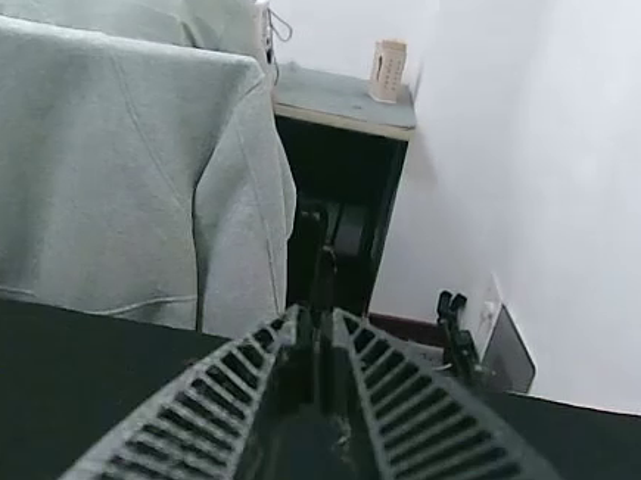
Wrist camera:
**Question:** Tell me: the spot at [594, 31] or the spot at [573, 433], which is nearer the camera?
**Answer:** spot at [573, 433]

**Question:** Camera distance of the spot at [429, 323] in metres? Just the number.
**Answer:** 2.07

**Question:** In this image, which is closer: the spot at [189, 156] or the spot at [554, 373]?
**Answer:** spot at [189, 156]

